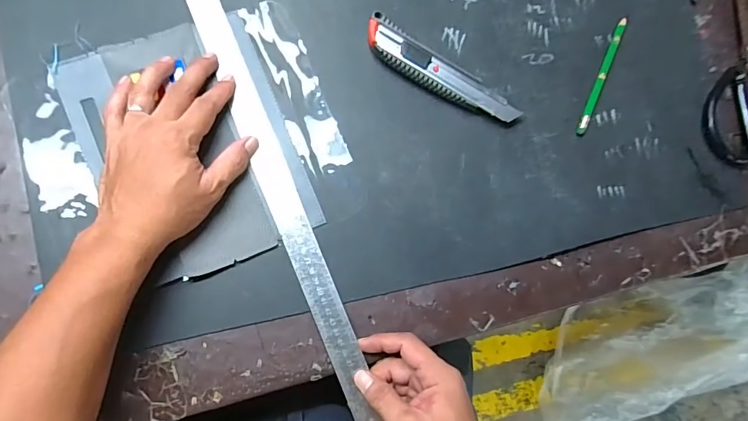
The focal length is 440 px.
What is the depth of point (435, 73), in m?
0.411
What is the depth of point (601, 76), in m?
0.439
